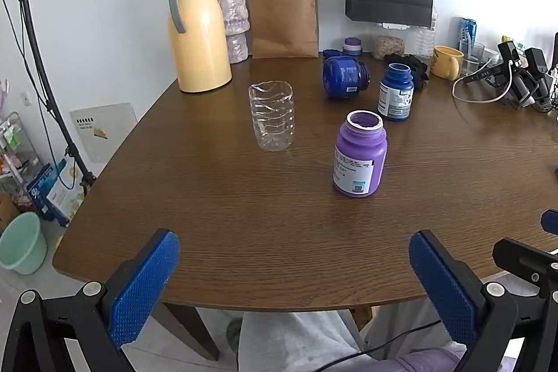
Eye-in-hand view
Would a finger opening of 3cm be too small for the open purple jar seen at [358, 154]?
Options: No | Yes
Yes
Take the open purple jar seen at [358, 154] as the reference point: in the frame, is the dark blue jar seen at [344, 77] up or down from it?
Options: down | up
up
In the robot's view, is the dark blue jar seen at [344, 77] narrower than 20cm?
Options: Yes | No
Yes
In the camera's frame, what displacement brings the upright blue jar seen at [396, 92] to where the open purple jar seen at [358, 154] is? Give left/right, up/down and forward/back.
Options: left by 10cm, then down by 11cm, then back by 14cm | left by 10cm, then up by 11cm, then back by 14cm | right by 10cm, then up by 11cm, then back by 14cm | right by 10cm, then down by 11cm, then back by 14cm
left by 10cm, then down by 11cm, then back by 14cm
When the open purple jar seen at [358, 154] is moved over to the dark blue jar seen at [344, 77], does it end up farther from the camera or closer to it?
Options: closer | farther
farther
